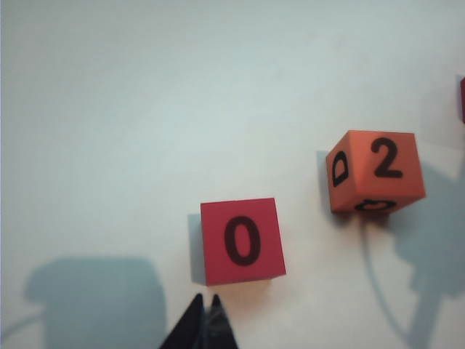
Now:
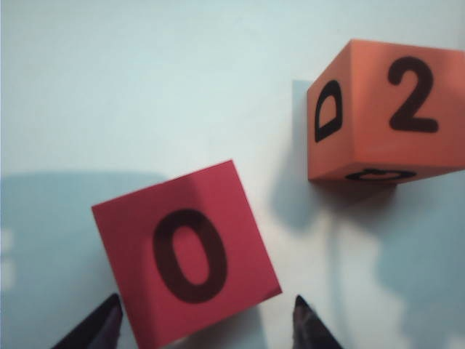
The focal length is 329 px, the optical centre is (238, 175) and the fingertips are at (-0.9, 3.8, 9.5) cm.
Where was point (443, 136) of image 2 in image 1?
[406, 179]
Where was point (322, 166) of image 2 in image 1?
[338, 201]
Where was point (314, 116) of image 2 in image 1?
[331, 171]
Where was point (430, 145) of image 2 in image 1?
[399, 184]
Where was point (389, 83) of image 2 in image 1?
[372, 152]
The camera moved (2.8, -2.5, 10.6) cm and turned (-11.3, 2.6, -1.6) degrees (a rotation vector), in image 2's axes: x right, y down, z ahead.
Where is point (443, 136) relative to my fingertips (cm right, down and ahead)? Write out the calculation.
Same point in image 1: (406, 179)
Lens distortion: small
Corrected for the turn = (406, 179) rotated by (11.3, -2.6, 1.6) degrees = (391, 119)
Shift in x = 391 - 443 = -52 px
Pixels from centre = 391 - 238 = 153 px
Depth = (focal length · move right - pixels from centre · move ahead) / shift = (329 · 2.8 - 153 · 10.6) / (-52) = (921.2 - 1621.8) / (-52) = -700.6 / (-52) = 13.5 cm
Right of the camera = (x - centre x) · depth / focal length = (443 - 238) · 13.5 / 329 = 8.4 cm
Down from the camera = (y - centre y) · depth / focal length = (136 - 175) · 13.5 / 329 = -1.6 cm
From the fingertips = (right, down, depth) - fingertips = (8.4, -1.6, 13.5) - (-0.9, 3.8, 9.5) = (9.3, -5.4, 4.0) cm
Between the fingers? no
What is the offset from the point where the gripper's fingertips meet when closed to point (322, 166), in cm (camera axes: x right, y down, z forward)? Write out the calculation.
Same point in image 1: (338, 201)
Lens distortion: small
Corrected for the turn = (338, 201) rotated by (11.3, -2.6, 1.6) degrees = (322, 139)
Shift in y = 139 - 166 = -27 px
Pixels from centre = 139 - 175 = -36 px
Depth = (focal length · move down - pixels from centre · move ahead) / shift = (329 · (-2.5) - (-36) · 10.6) / (-27) = (-822.5 - (-381.6)) / (-27) = -440.9 / (-27) = 16.3 cm
Right of the camera = (x - centre x) · depth / focal length = (322 - 238) · 16.3 / 329 = 4.2 cm
Down from the camera = (y - centre y) · depth / focal length = (166 - 175) · 16.3 / 329 = -0.4 cm
From the fingertips = (right, down, depth) - fingertips = (4.2, -0.4, 16.3) - (-0.9, 3.8, 9.5) = (5.1, -4.2, 6.8) cm
Between the fingers? no
